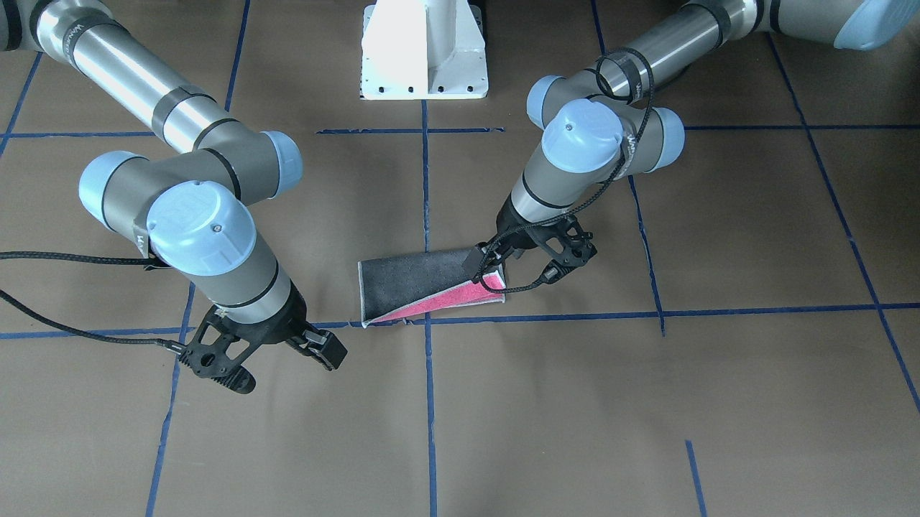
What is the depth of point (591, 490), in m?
0.740
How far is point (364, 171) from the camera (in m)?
0.952
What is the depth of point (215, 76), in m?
1.026
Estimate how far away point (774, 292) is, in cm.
88.4
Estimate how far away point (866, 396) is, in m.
0.815
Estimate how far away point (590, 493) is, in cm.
73.7
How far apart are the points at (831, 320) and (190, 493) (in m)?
1.072
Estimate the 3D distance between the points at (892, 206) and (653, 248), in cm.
50.0
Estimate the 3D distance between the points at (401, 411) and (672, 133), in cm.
55.1
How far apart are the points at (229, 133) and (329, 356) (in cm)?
28.3
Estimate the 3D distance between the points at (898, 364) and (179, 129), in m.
1.150
